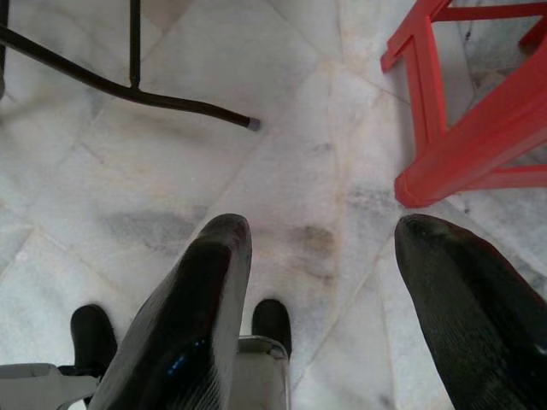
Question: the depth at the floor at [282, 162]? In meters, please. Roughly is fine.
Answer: Around 0.71 meters

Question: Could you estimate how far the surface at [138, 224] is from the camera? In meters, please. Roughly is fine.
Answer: Around 0.69 meters

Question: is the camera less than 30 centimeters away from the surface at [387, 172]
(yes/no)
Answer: No

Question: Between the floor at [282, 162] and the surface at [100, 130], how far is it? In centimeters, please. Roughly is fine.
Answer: Around 40 centimeters

